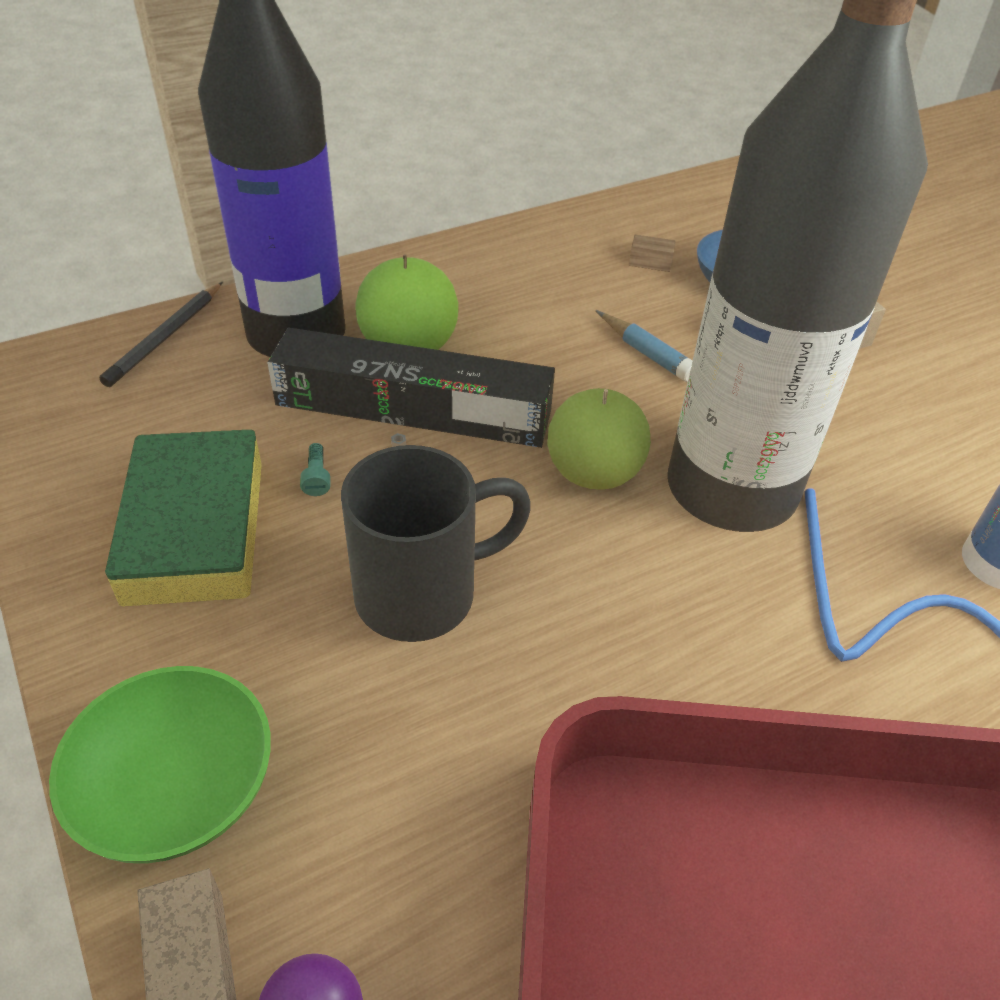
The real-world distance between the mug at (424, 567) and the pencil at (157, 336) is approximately 343 mm.
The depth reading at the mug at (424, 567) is 487 mm.
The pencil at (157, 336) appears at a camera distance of 703 mm.
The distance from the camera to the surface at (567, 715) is 449 mm.
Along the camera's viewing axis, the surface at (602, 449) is 578 mm out.
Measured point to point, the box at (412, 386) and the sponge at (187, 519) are 171 mm apart.
